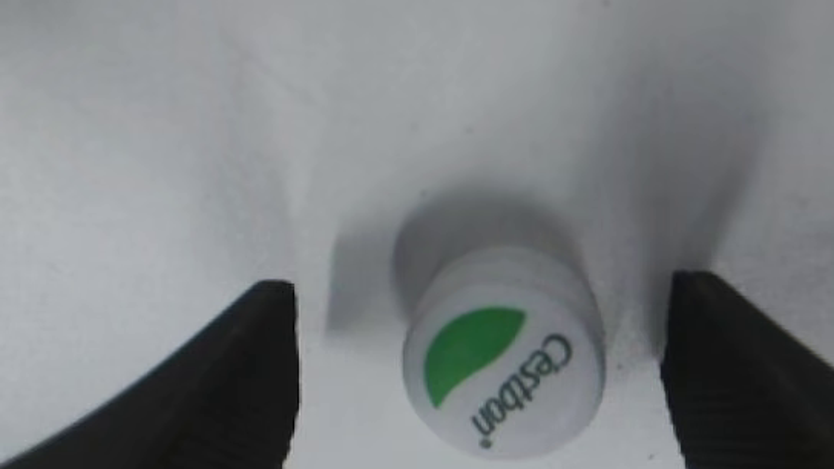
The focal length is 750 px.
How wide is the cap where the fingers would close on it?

Looks like 29 mm.

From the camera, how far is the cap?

The cap sits about 107 mm away.

